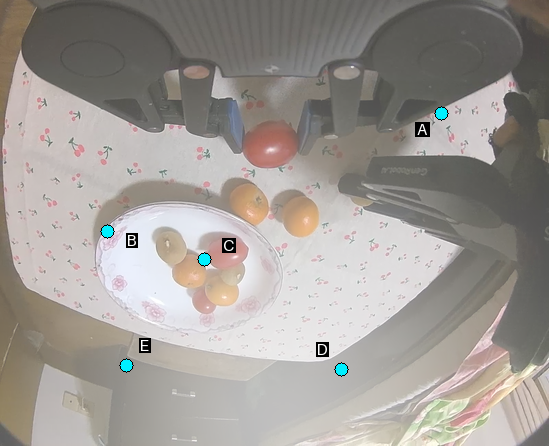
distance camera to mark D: 51.3 cm
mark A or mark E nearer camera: mark A
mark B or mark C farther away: mark C
